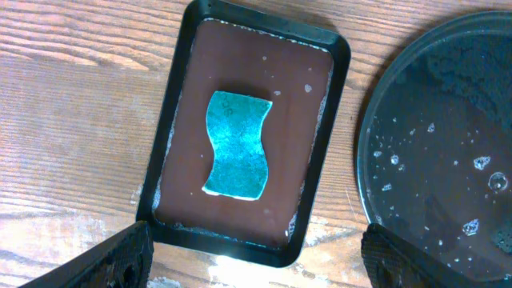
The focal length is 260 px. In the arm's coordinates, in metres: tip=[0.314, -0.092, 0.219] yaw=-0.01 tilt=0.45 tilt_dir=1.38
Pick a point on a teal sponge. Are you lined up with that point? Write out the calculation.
Teal sponge: pixel (236, 144)
Where the gripper would land: (242, 171)
Offset right in the picture ≈ -0.007 m
Offset up in the picture ≈ 0.030 m
Picture right, in the arm's axes = (cos(yaw), sin(yaw)) = (cos(-0.01), sin(-0.01)) = (1.000, -0.010)
Picture up, in the arm's axes = (-sin(yaw), cos(yaw)) = (0.010, 1.000)
Move = offset right × picture right + offset up × picture up = -0.007 × (1.000, -0.010) + 0.030 × (0.010, 1.000) = (-0.007, 0.030) m
New position = tip + move = (0.314, -0.092) + (-0.007, 0.030) = (0.307, -0.062) m
Length of the move = √((-0.007)² + 0.030²) = 0.031 m
Lined up (within 0.02 m)? 0.031 ≥ 0.02, so no
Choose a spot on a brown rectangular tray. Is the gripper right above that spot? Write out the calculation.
Brown rectangular tray: pixel (320, 56)
Where the gripper would land: (242, 171)
Offset right in the picture ≈ 0.096 m
Offset up in the picture ≈ 0.138 m
Picture right, in the arm's axes = (cos(yaw), sin(yaw)) = (cos(-0.01), sin(-0.01)) = (1.000, -0.010)
Picture up, in the arm's axes = (-sin(yaw), cos(yaw)) = (0.010, 1.000)
Move = offset right × picture right + offset up × picture up = 0.096 × (1.000, -0.010) + 0.138 × (0.010, 1.000) = (0.097, 0.137) m
New position = tip + move = (0.314, -0.092) + (0.097, 0.137) = (0.411, 0.045) m
Length of the move = √(0.097² + 0.137²) = 0.168 m
Lined up (within 0.02 m)? 0.168 ≥ 0.02, so no
